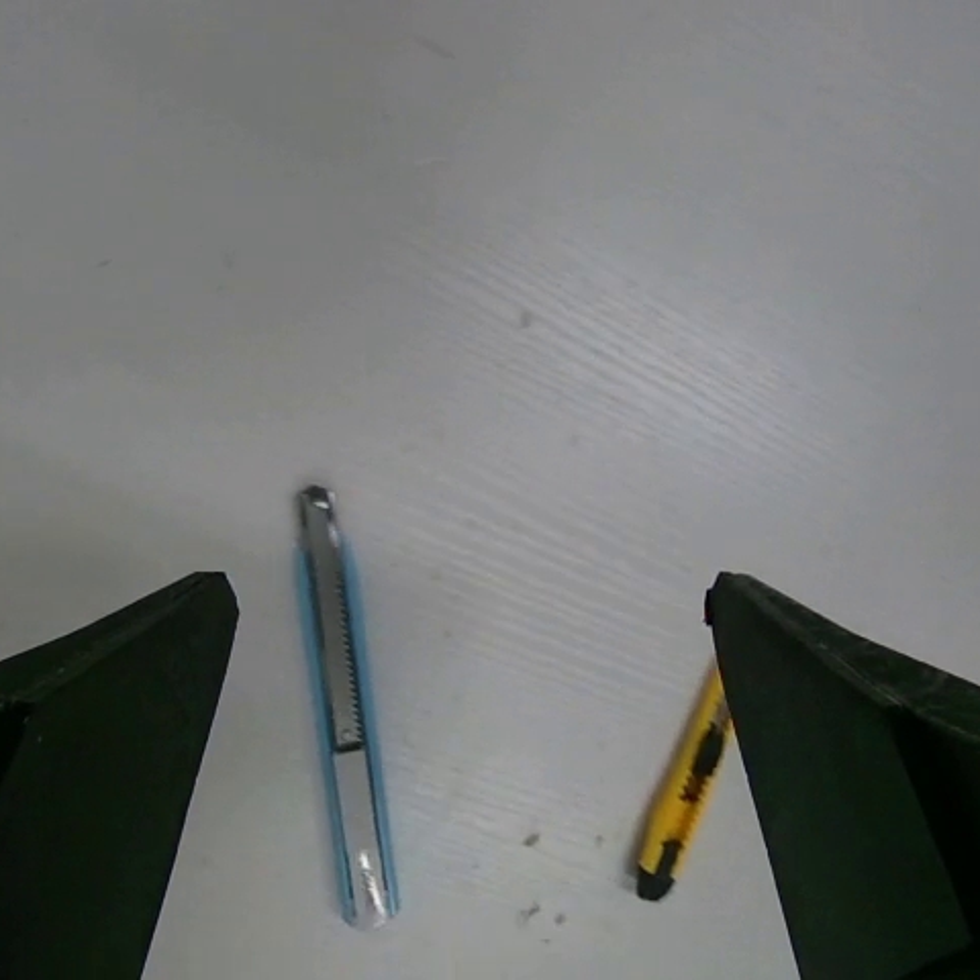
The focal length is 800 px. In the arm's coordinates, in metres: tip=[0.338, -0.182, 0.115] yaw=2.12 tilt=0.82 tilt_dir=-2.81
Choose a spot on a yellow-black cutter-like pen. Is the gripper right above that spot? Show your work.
Yellow-black cutter-like pen: pixel (684, 795)
Going straight down, the gripper lands at: (409, 525)
Error right in the image ≈ 0.093 m
Error up in the image ≈ -0.098 m
Image right, in the arm's axes = (cos(yaw), sin(yaw)) = (cos(2.12), sin(2.12)) = (-0.522, 0.853)
Image up, in the arm's axes = (-sin(yaw), cos(yaw)) = (-0.853, -0.522)
Move = error right × image right + error up × image up = 0.093 × (-0.522, 0.853) + (-0.098) × (-0.853, -0.522) = (0.035, 0.130) m
Goal = tip + move = (0.338, -0.182) + (0.035, 0.130) = (0.373, -0.052) m
Length of the move = √(0.035² + 0.130²) = 0.135 m
Lined up (within 0.02 m)? 0.135 ≥ 0.02, so no
